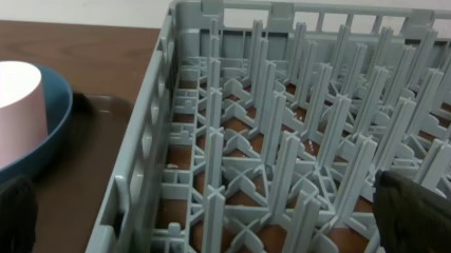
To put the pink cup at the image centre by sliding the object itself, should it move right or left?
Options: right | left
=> right
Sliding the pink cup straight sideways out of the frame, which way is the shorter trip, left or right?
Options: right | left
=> left
